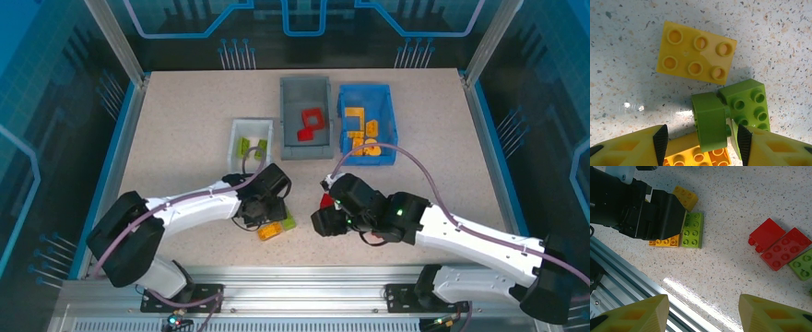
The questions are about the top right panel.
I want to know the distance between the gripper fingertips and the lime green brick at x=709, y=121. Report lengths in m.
0.012 meters
